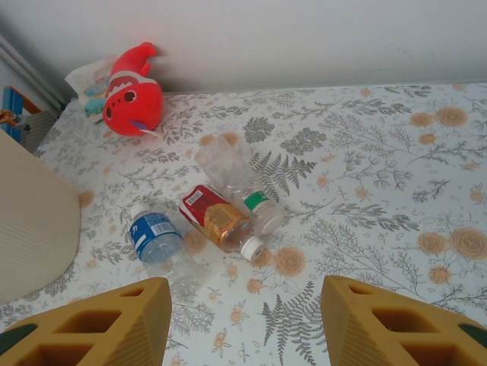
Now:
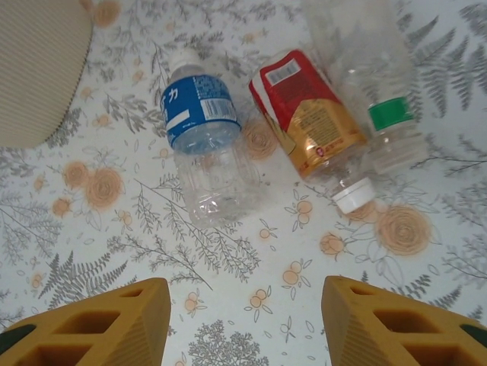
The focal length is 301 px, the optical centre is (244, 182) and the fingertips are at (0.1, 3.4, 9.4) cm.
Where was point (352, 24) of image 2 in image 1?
[230, 165]
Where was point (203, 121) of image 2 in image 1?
[154, 237]
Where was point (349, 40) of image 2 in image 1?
[231, 172]
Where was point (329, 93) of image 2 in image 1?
[221, 200]
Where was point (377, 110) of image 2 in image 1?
[247, 201]
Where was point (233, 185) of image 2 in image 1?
[185, 273]
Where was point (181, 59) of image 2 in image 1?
[136, 209]
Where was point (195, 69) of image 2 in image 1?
[145, 212]
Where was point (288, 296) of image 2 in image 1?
[237, 330]
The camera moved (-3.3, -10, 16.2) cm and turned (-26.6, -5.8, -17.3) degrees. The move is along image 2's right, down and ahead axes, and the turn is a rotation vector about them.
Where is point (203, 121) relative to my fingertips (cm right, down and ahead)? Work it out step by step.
Same point in image 1: (154, 237)
Lens distortion: small
Corrected for the turn = (154, 237) rotated by (26.6, 5.8, 17.3) degrees = (192, 71)
Disparity in y = 71 - 121 = -50 px
Pixels from centre = 71 - 182 = -111 px
Depth = (focal length * move down - pixels from centre * move ahead) / disparity = (301 * (-10) - (-111) * 16.2) / (-50) = (-3010 - (-1798.2)) / (-50) = -1211.8 / (-50) = 24.2 cm
Right of the camera = (x - centre x) * depth / focal length = (203 - 244) * 24.2 / 301 = -3.3 cm
Down from the camera = (y - centre y) * depth / focal length = (121 - 182) * 24.2 / 301 = -4.9 cm
Offset = (right, down, depth) - fingertips = (-3.3, -4.9, 24.2) - (0.1, 3.4, 9.4) = (-3.4, -8.3, 14.8) cm
Between the fingers? no
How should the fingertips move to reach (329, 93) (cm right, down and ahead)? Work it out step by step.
Same point in image 1: (221, 200)
Lens distortion: small
Corrected for the turn = (221, 200) rotated by (26.6, 5.8, 17.3) degrees = (269, 52)
Disparity in x = 269 - 329 = -60 px
Pixels from centre = 269 - 244 = 25 px
Depth = (focal length * move right - pixels from centre * move ahead) / disparity = (301 * (-3.3) - 25 * 16.2) / (-60) = (-993.3 - 405) / (-60) = -1398.3 / (-60) = 23.3 cm
Right of the camera = (x - centre x) * depth / focal length = (329 - 244) * 23.3 / 301 = 6.6 cm
Down from the camera = (y - centre y) * depth / focal length = (93 - 182) * 23.3 / 301 = -6.9 cm
Offset = (right, down, depth) - fingertips = (6.6, -6.9, 23.3) - (0.1, 3.4, 9.4) = (6.5, -10.3, 13.9) cm
Between the fingers? no
